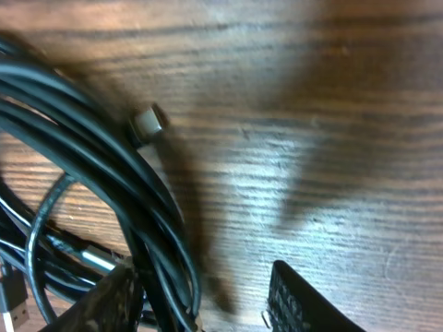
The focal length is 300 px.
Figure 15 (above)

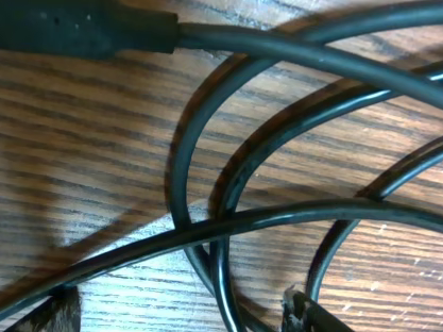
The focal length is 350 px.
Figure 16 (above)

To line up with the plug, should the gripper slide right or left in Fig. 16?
left
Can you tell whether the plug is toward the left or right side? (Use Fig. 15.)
left
